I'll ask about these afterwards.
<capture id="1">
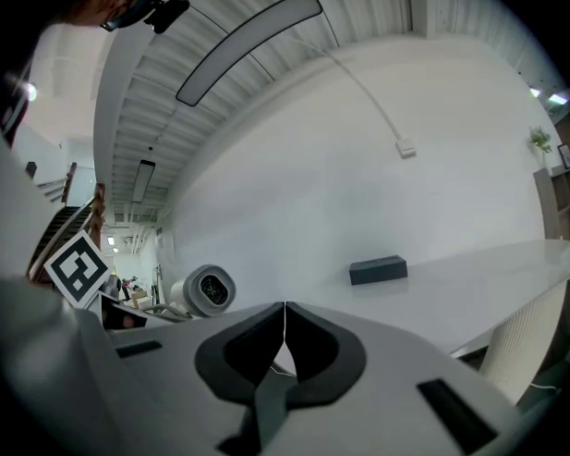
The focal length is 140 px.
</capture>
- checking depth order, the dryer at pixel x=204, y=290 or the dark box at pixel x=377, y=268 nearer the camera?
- The dryer.
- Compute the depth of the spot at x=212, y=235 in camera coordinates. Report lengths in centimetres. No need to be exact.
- Approx. 133 centimetres.
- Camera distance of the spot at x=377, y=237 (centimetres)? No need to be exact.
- Approx. 63 centimetres.
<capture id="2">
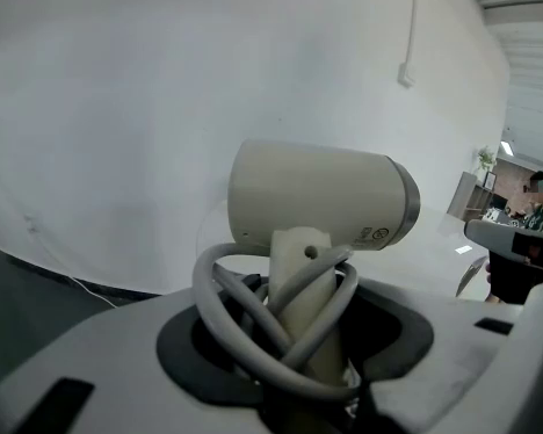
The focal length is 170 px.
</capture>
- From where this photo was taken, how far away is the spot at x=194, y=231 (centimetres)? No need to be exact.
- Approx. 70 centimetres.
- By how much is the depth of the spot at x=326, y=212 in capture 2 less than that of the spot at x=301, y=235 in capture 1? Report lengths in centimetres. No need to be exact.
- 74 centimetres.
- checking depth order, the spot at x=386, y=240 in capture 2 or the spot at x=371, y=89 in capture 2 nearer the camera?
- The spot at x=386, y=240 in capture 2.
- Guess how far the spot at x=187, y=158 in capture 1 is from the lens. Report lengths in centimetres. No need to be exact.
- Approx. 177 centimetres.
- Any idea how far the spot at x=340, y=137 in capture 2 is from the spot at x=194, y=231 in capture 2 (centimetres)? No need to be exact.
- Approx. 69 centimetres.
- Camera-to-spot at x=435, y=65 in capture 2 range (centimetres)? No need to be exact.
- Approx. 45 centimetres.
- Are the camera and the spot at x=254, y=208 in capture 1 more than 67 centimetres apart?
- Yep.
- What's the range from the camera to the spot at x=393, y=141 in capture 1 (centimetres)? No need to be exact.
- Approx. 57 centimetres.
